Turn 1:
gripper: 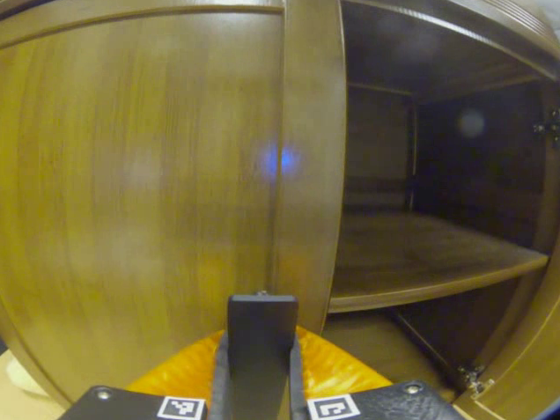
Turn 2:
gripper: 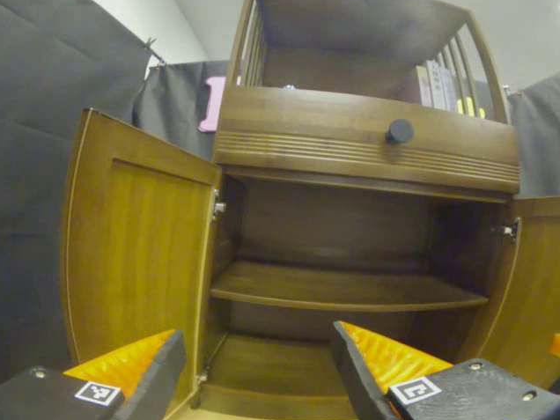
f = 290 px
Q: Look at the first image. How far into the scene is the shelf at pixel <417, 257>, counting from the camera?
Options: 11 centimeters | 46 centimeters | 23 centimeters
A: 23 centimeters
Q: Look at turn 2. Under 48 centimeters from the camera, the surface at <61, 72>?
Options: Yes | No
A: No
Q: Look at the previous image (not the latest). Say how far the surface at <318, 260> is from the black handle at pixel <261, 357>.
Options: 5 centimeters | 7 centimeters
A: 7 centimeters
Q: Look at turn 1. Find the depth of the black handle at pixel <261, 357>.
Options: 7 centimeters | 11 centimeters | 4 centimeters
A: 11 centimeters
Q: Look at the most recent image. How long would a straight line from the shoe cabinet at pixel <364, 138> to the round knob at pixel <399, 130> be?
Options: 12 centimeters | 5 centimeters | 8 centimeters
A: 5 centimeters
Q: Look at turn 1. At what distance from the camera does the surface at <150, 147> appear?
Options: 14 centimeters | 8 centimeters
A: 14 centimeters
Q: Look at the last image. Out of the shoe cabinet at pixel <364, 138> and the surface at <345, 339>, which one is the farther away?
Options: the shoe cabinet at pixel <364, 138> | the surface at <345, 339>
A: the shoe cabinet at pixel <364, 138>
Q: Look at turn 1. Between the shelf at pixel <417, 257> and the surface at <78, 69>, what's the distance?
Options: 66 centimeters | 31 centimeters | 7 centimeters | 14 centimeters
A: 31 centimeters
